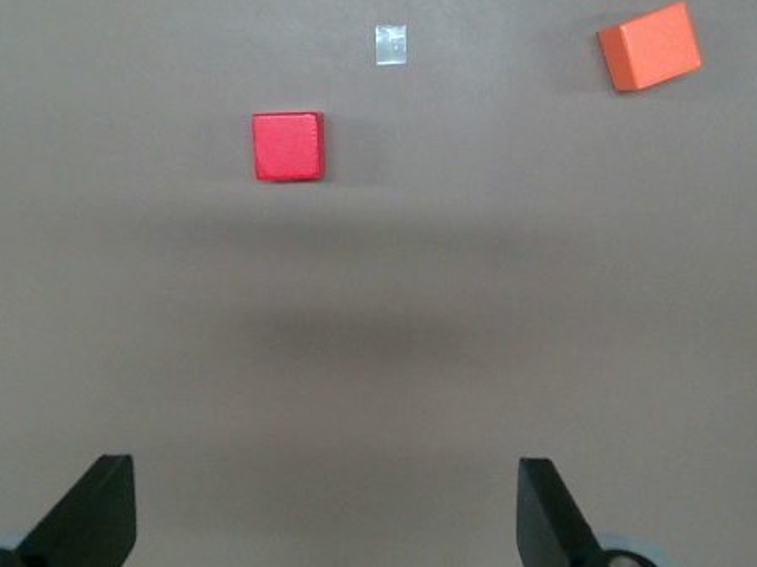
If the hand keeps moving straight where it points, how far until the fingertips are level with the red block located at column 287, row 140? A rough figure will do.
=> 0.34m
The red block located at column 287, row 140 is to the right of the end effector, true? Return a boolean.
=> false
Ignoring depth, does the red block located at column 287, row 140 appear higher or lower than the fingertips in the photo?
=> higher
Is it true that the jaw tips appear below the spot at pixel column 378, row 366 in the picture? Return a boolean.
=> true
